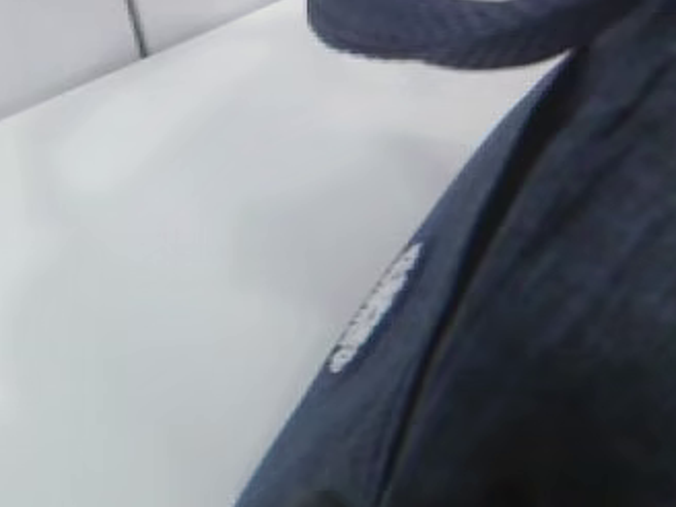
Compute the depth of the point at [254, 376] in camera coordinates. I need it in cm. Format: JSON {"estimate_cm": 31.8}
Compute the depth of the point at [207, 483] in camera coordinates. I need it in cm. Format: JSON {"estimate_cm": 29.3}
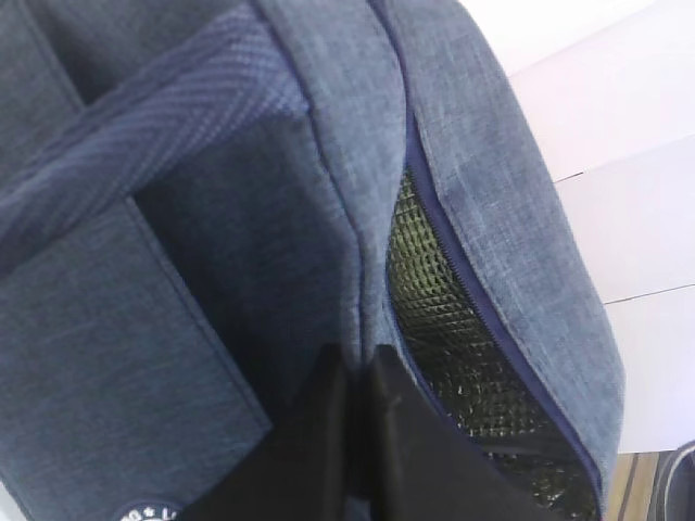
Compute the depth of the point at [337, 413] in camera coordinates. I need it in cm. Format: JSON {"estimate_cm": 8.8}
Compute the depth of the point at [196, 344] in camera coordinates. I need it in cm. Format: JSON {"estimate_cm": 10.8}
